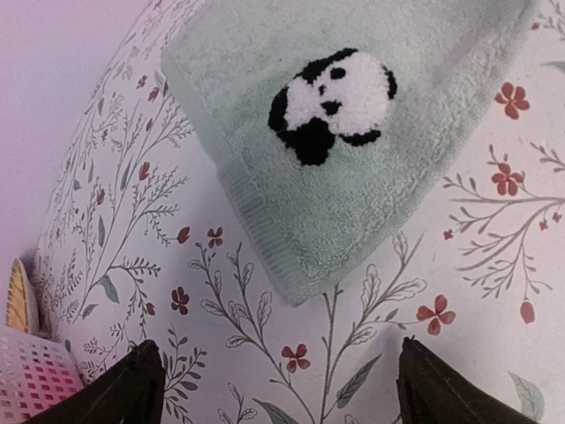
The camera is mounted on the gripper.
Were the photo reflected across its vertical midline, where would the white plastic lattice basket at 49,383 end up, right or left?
right
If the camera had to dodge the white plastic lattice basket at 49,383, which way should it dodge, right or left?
right
